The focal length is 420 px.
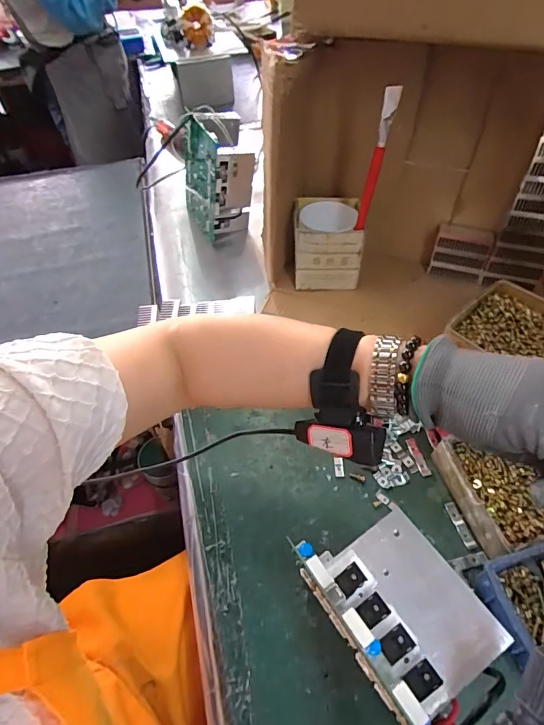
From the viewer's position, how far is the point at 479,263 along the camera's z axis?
0.690 metres

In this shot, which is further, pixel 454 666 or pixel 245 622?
pixel 245 622

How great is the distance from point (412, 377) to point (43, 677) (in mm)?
284

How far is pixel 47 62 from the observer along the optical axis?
1390 millimetres

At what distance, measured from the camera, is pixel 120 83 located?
1.519 meters

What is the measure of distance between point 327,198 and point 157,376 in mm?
485

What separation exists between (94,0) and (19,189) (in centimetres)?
71.6

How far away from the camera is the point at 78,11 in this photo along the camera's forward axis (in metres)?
1.256

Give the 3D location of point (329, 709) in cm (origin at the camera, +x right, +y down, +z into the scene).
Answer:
(5.1, 30.3, 36.5)

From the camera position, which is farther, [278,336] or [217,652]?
[217,652]

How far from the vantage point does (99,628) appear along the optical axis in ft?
1.586

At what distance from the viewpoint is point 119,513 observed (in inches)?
34.83

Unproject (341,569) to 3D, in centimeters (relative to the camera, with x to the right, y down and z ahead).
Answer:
(5.0, 15.0, 30.3)

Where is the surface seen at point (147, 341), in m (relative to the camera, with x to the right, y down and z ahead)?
(-0.104, -0.018, 0.350)

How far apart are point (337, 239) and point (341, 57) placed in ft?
0.753

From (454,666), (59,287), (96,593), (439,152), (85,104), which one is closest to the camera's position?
(454,666)

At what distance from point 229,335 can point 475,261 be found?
53.5 centimetres

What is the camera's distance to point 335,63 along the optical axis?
535mm

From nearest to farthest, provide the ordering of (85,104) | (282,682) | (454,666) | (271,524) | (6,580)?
1. (6,580)
2. (454,666)
3. (282,682)
4. (271,524)
5. (85,104)

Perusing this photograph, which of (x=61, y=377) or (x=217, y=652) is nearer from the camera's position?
(x=61, y=377)

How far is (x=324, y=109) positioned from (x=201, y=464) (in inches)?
19.93

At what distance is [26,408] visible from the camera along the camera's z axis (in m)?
0.248

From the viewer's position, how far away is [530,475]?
47.5 cm
